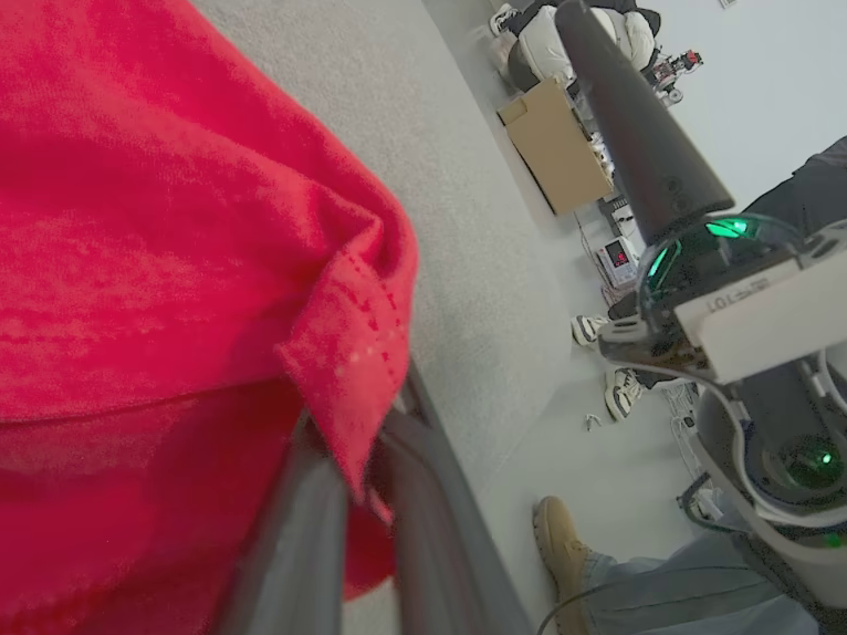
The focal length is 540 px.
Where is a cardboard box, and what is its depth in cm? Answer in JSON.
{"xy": [555, 147], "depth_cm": 256.3}
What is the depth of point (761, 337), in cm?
13.8
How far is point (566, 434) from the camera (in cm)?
152.4
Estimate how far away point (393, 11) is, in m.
0.39
